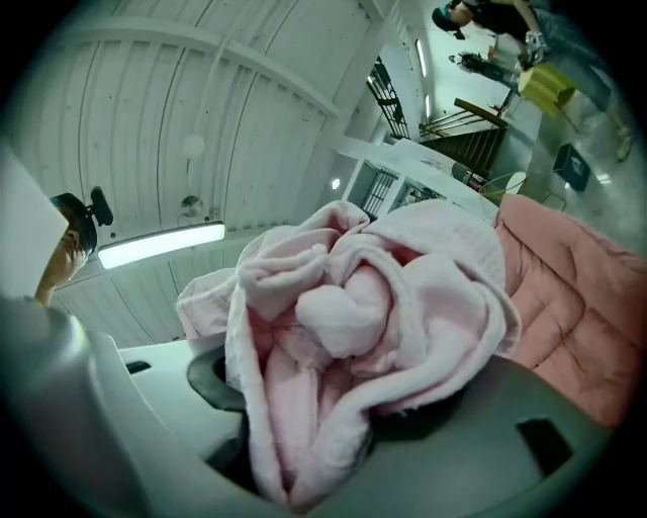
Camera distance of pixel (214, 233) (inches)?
Pixel (214, 233) sits about 49 in away.
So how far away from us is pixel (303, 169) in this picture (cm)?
199 cm or so.
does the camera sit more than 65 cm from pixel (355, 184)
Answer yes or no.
Yes.
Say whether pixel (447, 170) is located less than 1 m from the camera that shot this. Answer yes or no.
No.
